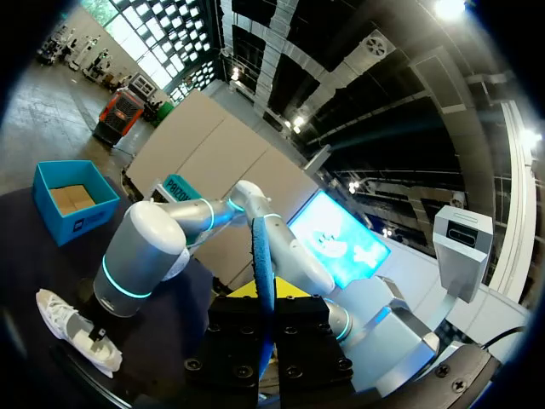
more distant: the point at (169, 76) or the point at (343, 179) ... point at (343, 179)
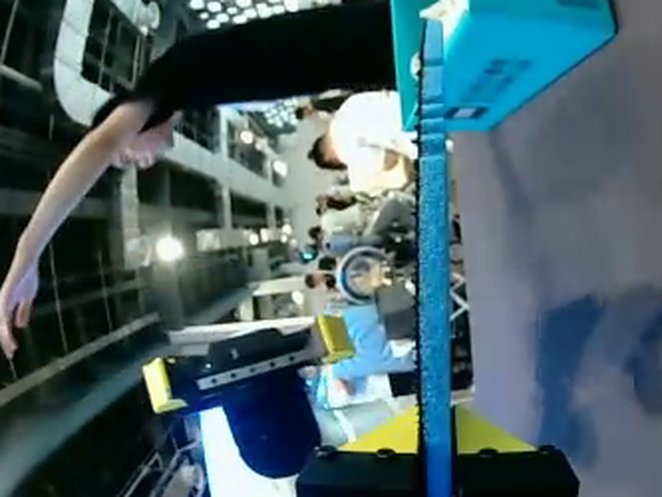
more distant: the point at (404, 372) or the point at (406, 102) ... point at (404, 372)
